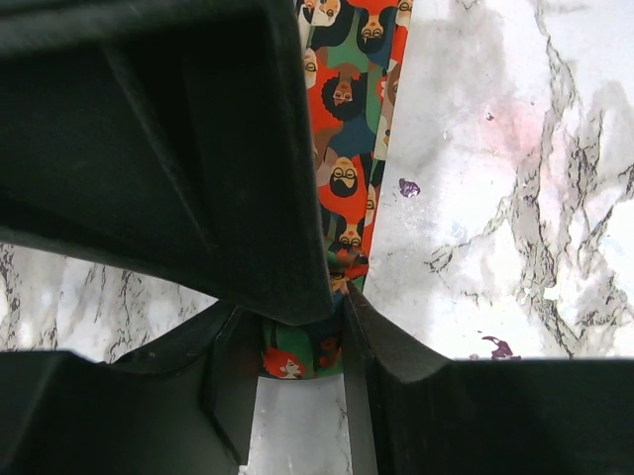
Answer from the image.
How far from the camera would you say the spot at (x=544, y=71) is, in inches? 6.9 in
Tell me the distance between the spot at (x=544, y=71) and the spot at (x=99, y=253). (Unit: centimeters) 19.4 cm
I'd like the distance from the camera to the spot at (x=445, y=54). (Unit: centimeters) 17.3 cm
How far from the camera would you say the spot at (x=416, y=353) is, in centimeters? 8.1 cm
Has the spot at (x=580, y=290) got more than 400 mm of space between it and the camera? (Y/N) N
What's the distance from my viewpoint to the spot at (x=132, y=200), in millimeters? 71 mm
